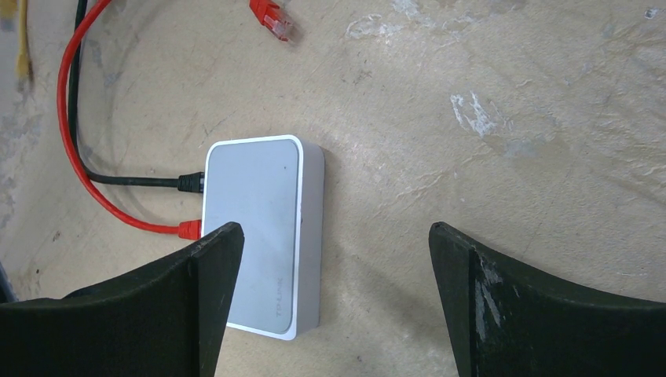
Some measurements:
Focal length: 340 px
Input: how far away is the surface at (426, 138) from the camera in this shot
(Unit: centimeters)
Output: 16.6 centimeters.
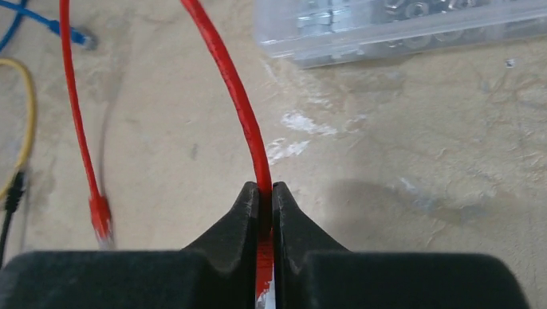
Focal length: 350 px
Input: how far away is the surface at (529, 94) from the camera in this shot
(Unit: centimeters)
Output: 14.6 centimeters.
